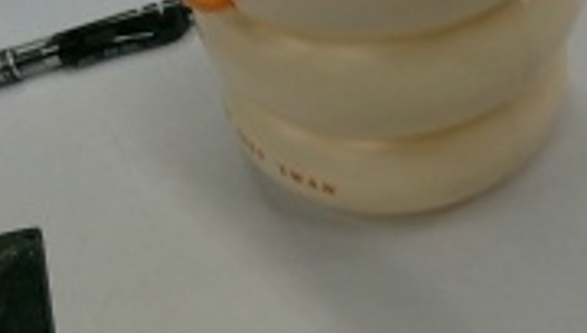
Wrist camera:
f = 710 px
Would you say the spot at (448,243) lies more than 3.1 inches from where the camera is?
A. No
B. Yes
B. Yes
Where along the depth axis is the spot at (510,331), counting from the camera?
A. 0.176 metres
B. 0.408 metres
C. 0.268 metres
A. 0.176 metres
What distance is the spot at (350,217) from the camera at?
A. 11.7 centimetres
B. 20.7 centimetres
B. 20.7 centimetres
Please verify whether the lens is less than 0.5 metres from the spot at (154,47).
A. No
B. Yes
B. Yes
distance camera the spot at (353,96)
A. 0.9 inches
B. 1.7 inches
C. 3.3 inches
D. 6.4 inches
D. 6.4 inches
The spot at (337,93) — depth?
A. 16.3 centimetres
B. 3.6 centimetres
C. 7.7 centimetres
A. 16.3 centimetres
